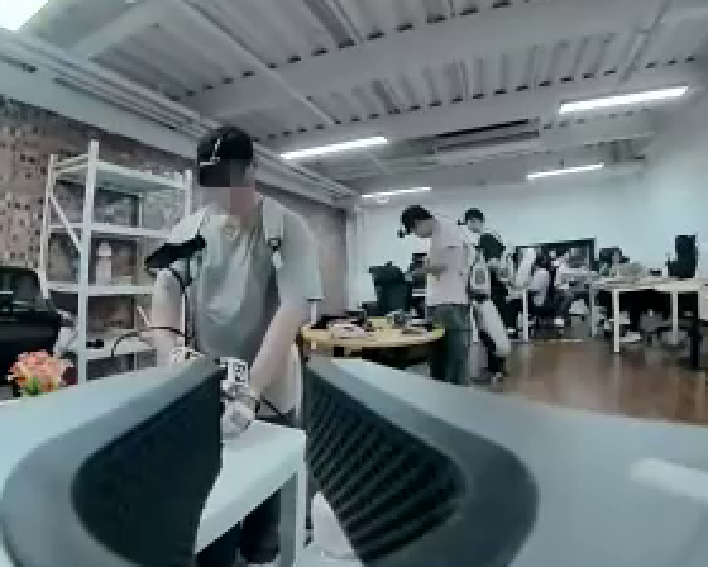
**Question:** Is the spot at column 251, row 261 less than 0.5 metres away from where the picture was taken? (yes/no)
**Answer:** No

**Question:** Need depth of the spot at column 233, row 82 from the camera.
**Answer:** Approx. 3.13 metres

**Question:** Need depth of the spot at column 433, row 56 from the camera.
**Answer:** Approx. 2.58 metres

